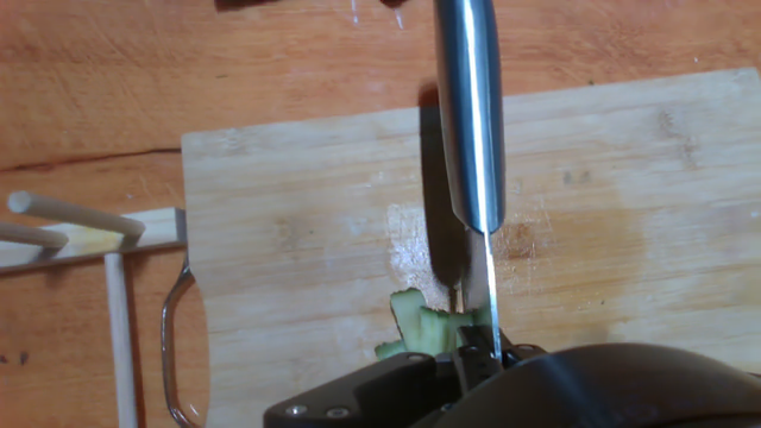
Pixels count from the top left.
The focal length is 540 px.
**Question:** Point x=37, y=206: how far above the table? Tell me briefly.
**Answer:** Relative to the table, the height of point x=37, y=206 is 0.108 metres.

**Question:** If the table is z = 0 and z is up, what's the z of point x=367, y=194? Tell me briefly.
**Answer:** Point x=367, y=194 is 0.015 metres above the table.

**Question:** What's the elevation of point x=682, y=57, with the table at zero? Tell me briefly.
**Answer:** Measured up from the table, point x=682, y=57 is at 0.000 metres.

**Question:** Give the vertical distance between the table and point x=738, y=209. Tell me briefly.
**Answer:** Measured up from the table, point x=738, y=209 is at 0.019 metres.

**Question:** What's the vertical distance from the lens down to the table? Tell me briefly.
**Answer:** The camera is 0.309 metres above the table.

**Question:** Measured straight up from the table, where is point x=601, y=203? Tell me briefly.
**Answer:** Measured up from the table, point x=601, y=203 is at 0.019 metres.

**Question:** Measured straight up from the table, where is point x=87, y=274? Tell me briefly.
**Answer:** Relative to the table, the height of point x=87, y=274 is 0.000 metres.

